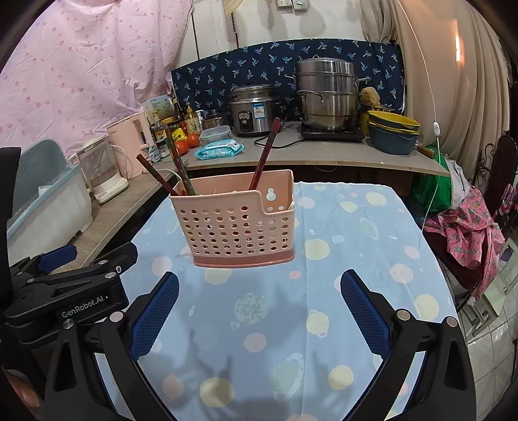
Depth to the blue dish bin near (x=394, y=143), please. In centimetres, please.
The blue dish bin near (x=394, y=143) sits about 60.4 cm away.
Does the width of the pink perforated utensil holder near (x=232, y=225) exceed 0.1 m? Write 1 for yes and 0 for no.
1
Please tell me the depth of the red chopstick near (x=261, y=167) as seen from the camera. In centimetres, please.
It's roughly 29.3 cm from the lens.
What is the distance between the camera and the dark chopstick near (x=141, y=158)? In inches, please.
It's 9.0 in away.
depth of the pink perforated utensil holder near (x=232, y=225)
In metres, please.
0.297 m.
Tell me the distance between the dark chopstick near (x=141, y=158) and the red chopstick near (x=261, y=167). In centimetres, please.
About 17.5 cm, straight-line.
